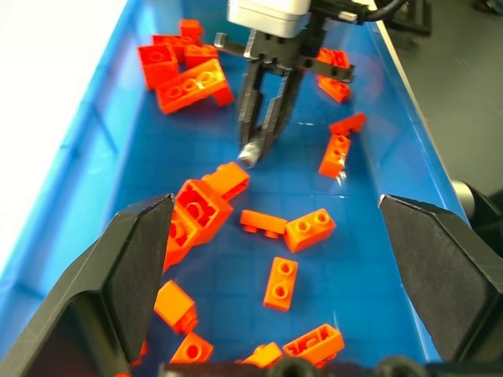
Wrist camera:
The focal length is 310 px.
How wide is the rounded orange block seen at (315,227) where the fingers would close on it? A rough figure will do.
2 cm.
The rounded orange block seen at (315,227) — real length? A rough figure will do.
3 cm.
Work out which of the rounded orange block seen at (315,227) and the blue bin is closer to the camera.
The rounded orange block.
